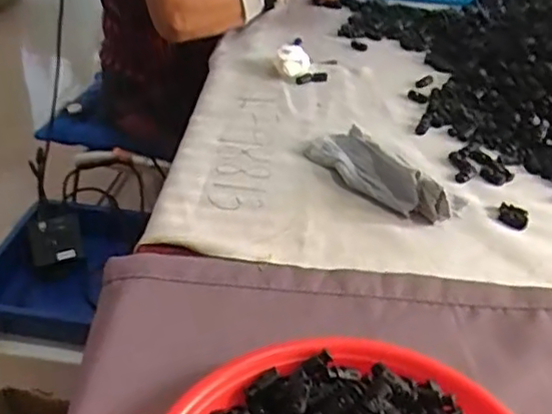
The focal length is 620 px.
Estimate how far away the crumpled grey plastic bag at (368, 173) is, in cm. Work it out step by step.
Edge pixels: (323, 136), (443, 220)
Physical size ≈ 15.1 cm
Size in pixels = sqrt((443 - 323)^2 + (220 - 136)^2) = 146 px
Distance from the camera = focal length * physical size / size in pixels = 620 * 15.1 / 146 = 64.1 cm
